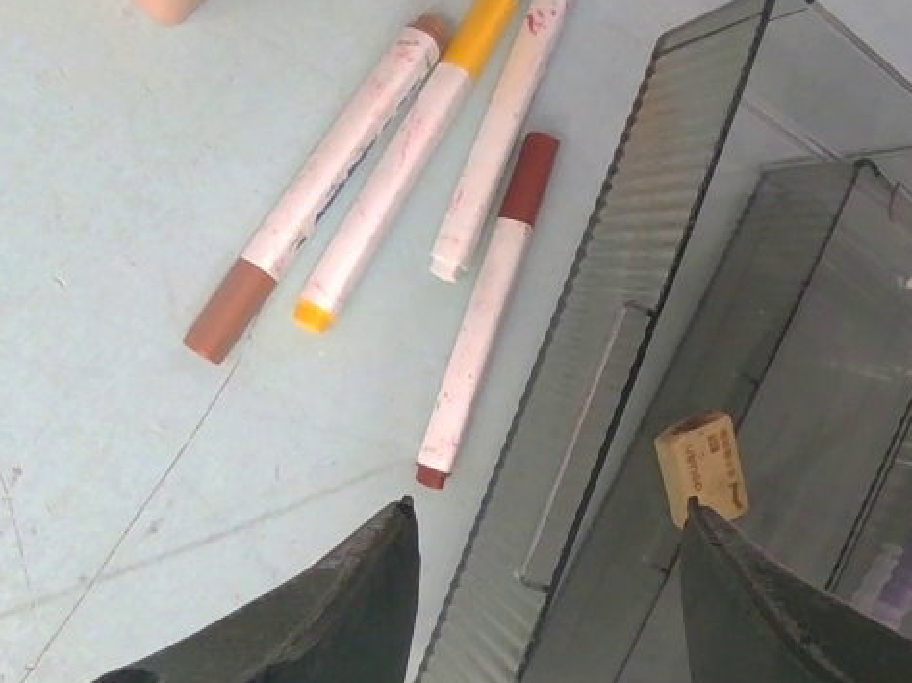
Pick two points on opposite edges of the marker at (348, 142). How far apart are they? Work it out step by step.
Actual span ~ 12.5 cm
Endpoints: (198, 352), (438, 18)
Span in pixels = sqrt((438 - 198)**2 + (352 - 18)**2) = 411 px
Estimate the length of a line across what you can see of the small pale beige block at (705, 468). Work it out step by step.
Actual span ~ 2.4 cm
Endpoints: (663, 478), (739, 461)
Span in pixels = sqrt((739 - 663)**2 + (478 - 461)**2) = 78 px
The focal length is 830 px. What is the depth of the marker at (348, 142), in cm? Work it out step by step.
Depth = focal length * actual span / span in pixels = 830 * 12.5 / 411 = 25.2 cm
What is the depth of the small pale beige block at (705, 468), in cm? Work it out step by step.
Depth = focal length * actual span / span in pixels = 830 * 2.4 / 78 = 25.5 cm
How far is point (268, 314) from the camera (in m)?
0.25
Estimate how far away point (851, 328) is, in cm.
28.4
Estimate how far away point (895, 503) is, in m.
0.22
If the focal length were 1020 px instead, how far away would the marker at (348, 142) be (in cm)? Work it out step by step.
Depth = focal length * actual span / span in pixels = 1020 * 12.5 / 411 = 31.0 cm
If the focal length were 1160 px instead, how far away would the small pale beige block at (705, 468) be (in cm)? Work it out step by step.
Depth = focal length * actual span / span in pixels = 1160 * 2.4 / 78 = 35.7 cm
